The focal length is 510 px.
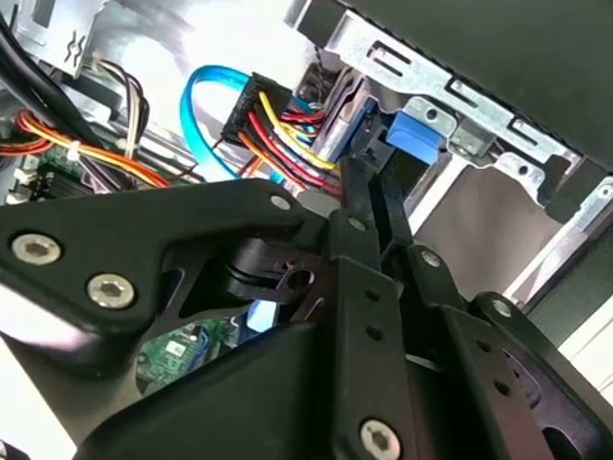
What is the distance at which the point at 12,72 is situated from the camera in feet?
0.659

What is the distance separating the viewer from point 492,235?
9.52 inches

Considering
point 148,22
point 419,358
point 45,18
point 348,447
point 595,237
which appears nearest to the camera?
point 348,447

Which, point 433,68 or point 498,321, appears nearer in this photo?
point 498,321

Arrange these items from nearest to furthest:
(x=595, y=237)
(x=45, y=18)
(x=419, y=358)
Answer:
(x=419, y=358)
(x=595, y=237)
(x=45, y=18)

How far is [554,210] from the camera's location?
6.16 inches

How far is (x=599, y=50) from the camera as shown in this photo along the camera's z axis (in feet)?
0.417

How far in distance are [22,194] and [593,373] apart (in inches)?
17.18

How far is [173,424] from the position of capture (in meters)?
0.062

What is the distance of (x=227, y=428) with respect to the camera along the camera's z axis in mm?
65

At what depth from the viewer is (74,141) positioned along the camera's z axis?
0.748 feet

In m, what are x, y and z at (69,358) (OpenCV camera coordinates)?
(-0.032, 0.018, 0.070)

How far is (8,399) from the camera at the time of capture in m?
0.073

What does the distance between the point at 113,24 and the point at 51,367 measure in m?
0.279

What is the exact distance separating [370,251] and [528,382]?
0.043 metres

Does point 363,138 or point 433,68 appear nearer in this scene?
point 433,68

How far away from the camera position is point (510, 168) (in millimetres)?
160

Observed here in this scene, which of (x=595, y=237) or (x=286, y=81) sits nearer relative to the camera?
(x=595, y=237)

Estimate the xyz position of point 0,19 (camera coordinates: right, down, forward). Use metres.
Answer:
(-0.109, -0.075, 0.182)

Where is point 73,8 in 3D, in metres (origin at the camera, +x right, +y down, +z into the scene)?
(-0.110, -0.105, 0.240)

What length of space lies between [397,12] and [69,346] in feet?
0.352

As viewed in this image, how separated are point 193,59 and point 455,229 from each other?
0.185m

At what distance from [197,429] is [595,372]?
421mm
